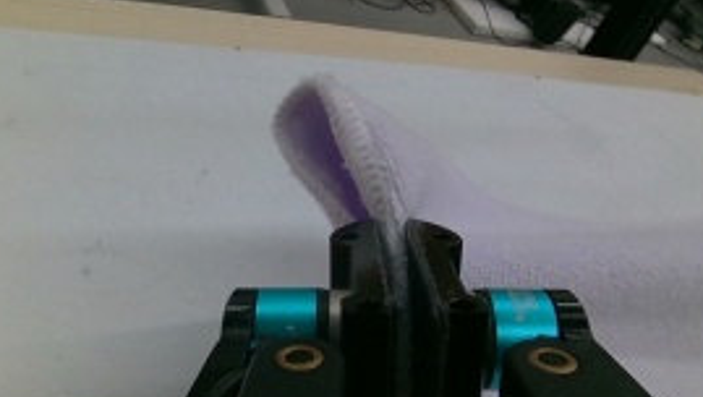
Prompt: the depth at point x=1, y=178 (centimetres)?
Response: 18.4 cm.

Prompt: Of point x=121, y=186 and point x=701, y=160, which lies nearer to the camera?
Response: Point x=121, y=186.

Prompt: I need to know which is nearer the camera, point x=377, y=246 or point x=87, y=296.
Response: Point x=377, y=246.

Prompt: Along the viewing direction, how far away is point x=74, y=160 (centimetres)?
Response: 20.0 cm.

Prompt: How far off is point x=118, y=231 from whoever took this picture (centimetres)?
Response: 18.3 cm.

